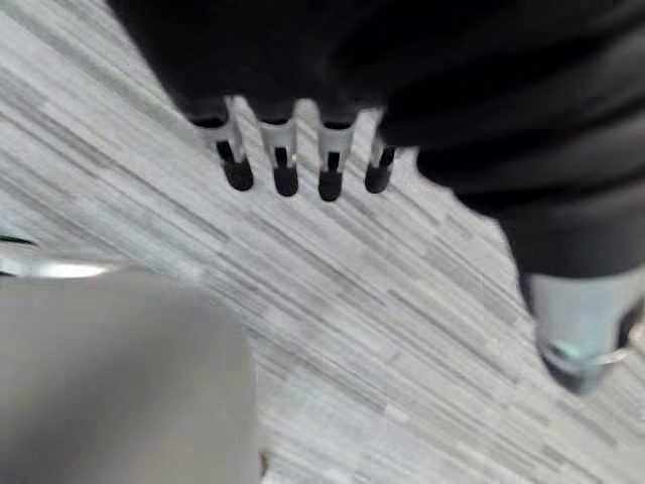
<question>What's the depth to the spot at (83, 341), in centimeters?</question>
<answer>About 19.4 centimeters from the camera.</answer>
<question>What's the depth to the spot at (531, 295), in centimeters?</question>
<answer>About 14.8 centimeters from the camera.</answer>
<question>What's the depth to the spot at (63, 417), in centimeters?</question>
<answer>About 14.6 centimeters from the camera.</answer>
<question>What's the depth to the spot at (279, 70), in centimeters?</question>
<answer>About 7.0 centimeters from the camera.</answer>
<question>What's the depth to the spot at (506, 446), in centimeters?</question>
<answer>About 72.3 centimeters from the camera.</answer>
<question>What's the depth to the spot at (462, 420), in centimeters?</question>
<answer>About 69.2 centimeters from the camera.</answer>
